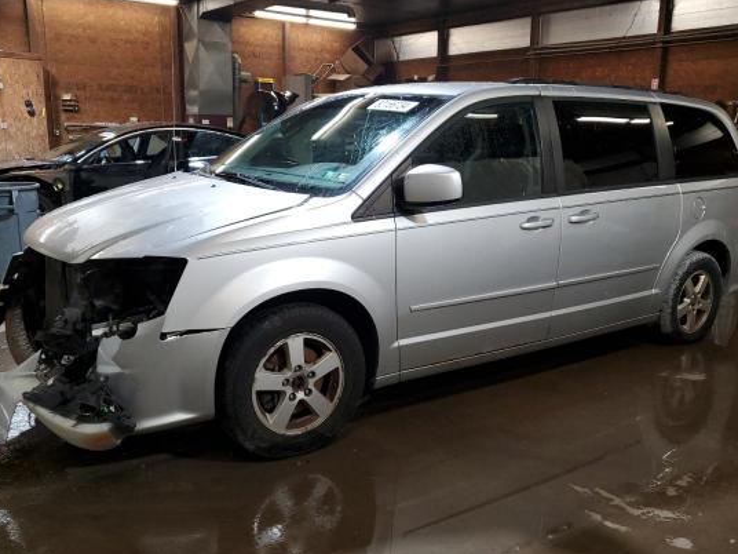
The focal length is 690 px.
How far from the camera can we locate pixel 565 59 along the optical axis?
44.0ft

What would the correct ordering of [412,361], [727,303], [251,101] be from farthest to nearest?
[251,101], [727,303], [412,361]

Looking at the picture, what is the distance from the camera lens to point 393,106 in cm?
368

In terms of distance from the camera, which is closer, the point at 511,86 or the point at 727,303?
the point at 511,86

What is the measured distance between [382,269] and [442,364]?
2.21 ft

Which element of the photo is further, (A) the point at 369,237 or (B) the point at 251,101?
(B) the point at 251,101

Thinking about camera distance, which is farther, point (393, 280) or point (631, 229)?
point (631, 229)

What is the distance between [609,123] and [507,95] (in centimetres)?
82

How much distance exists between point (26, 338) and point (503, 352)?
2.39 metres

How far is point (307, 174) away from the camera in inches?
137

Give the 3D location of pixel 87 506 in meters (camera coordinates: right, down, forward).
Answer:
(-1.11, 0.91, 2.76)

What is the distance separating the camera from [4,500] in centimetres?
282

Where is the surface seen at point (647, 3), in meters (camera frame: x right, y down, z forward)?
(4.90, -4.80, 12.12)

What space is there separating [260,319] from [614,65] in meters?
11.5

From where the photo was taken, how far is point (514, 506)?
2.79m

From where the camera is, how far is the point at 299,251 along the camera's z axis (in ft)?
9.75

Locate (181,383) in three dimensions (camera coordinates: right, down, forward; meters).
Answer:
(-0.75, 0.43, 2.80)

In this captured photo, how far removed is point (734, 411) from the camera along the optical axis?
378 centimetres

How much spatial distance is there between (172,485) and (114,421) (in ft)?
1.32

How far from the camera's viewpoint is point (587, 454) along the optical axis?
3.26 meters

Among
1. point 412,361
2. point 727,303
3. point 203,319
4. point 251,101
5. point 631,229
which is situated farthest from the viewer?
point 251,101

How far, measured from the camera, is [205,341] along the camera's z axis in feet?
9.18

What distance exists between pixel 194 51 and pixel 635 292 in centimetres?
1170
